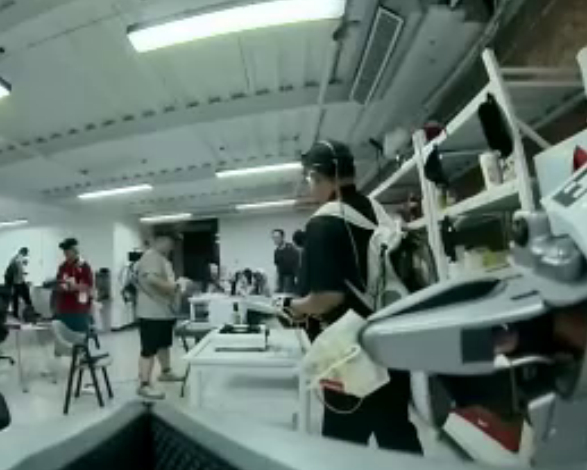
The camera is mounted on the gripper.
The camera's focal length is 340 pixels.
Out of point (264, 10) and point (112, 55), which is closer in?
Answer:
point (264, 10)
Which of point (155, 87) and point (69, 35) is at the front, depth-wise?
Answer:
point (69, 35)
Estimate the camera's range to point (243, 409). I need it in m.
Answer:
1.53
I want to know how far point (196, 76) is from the camera. I need it in m.
Answer:
2.77
